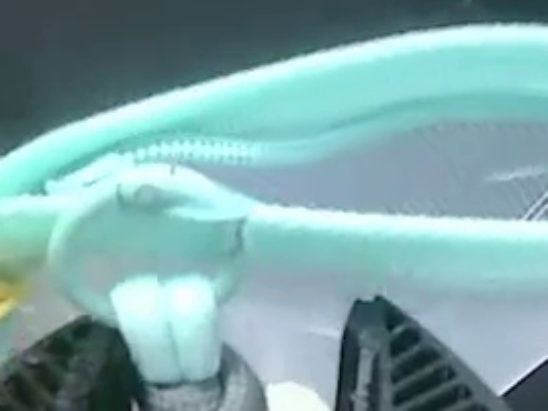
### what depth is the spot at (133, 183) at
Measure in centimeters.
~11.3 cm

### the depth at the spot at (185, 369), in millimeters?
~120 mm

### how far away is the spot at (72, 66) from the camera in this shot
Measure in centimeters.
~36.8 cm

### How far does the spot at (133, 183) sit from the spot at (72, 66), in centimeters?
~26.9 cm

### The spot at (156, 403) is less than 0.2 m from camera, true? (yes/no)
yes

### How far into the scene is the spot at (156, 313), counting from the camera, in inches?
~4.6 in

